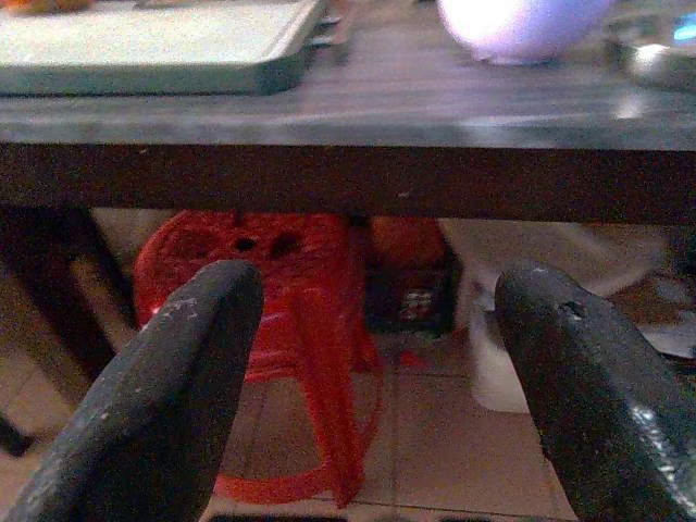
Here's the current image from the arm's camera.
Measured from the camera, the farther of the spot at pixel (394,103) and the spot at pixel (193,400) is the spot at pixel (394,103).
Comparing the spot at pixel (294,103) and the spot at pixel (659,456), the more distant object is the spot at pixel (294,103).
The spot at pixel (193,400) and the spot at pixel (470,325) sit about 0.867 meters from each other.
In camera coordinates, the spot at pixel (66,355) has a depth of 0.538 meters.
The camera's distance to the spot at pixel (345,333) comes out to 0.556 meters.
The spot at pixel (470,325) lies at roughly 0.885 meters from the camera.
